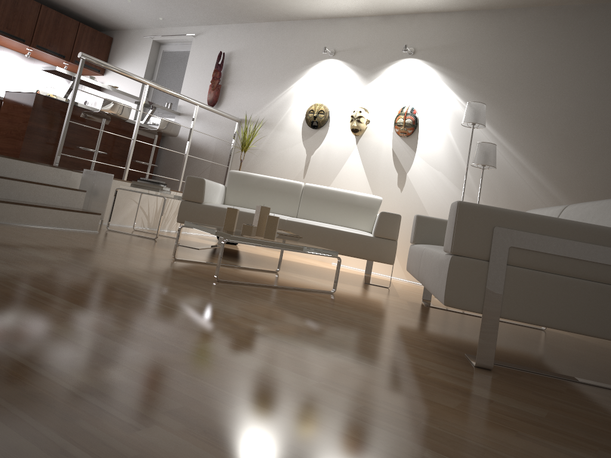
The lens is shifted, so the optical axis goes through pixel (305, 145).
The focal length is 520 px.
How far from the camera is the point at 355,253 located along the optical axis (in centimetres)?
403

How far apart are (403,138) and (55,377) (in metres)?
4.67

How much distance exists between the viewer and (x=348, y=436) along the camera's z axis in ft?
3.36

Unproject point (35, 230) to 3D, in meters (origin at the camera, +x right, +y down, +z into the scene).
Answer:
(-1.79, 0.56, 3.46)

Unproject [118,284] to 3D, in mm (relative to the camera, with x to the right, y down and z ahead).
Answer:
(-762, 568, 2129)

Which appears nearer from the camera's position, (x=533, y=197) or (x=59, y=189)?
(x=59, y=189)

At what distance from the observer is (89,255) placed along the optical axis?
2.79 meters

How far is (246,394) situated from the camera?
115 centimetres

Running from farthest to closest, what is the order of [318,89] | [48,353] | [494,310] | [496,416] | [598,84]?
[318,89]
[598,84]
[494,310]
[496,416]
[48,353]

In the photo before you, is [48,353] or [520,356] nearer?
[48,353]

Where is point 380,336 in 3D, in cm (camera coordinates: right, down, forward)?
(30, 77, 209)

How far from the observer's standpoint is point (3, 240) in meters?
2.76

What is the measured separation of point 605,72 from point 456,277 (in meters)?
3.56

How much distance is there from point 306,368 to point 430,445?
46 cm

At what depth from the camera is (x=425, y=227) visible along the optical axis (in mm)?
3489

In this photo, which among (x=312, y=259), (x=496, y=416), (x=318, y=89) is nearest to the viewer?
(x=496, y=416)

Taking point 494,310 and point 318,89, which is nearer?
point 494,310

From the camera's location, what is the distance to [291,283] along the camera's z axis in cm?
323

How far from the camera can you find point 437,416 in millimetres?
1245

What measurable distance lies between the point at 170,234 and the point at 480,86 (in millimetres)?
3436

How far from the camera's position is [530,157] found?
4.74 m

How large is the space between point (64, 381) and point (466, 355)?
152cm

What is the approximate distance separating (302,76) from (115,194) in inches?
106
